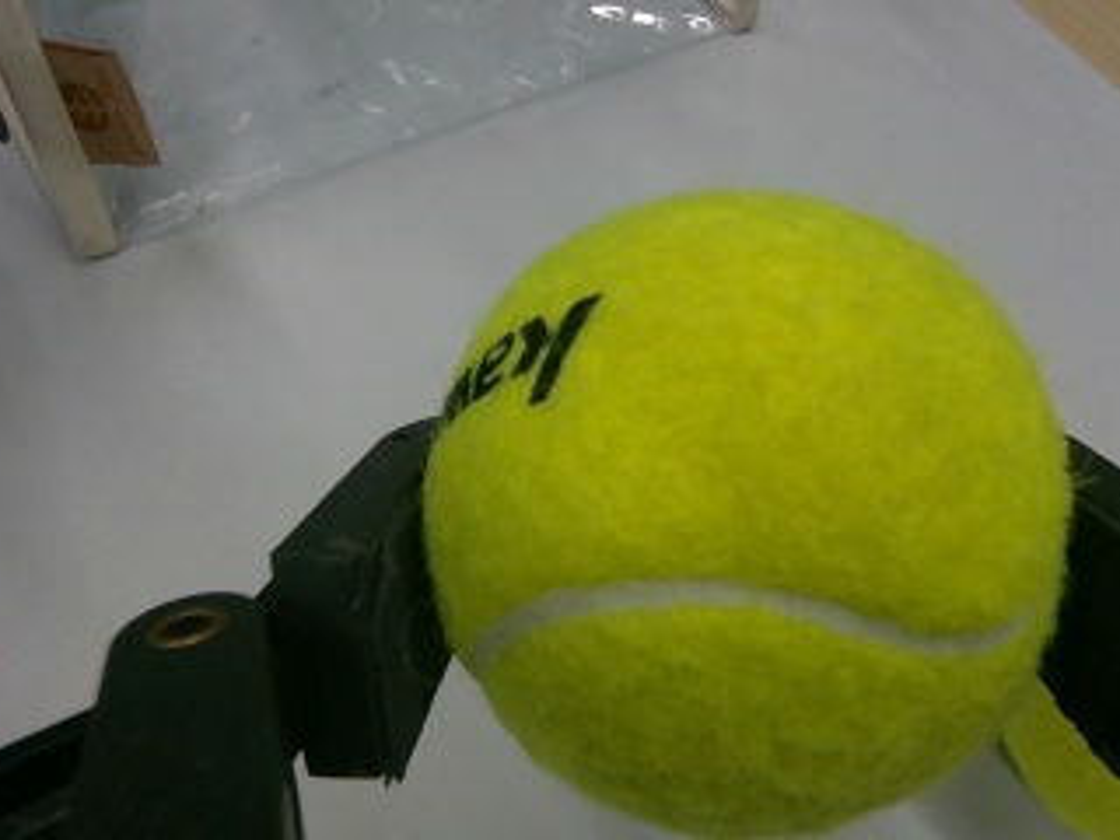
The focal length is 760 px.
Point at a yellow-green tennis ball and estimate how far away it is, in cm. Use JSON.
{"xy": [747, 477], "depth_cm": 5.6}
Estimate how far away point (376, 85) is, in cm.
26.8
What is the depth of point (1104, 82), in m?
0.318
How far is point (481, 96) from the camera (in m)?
0.271
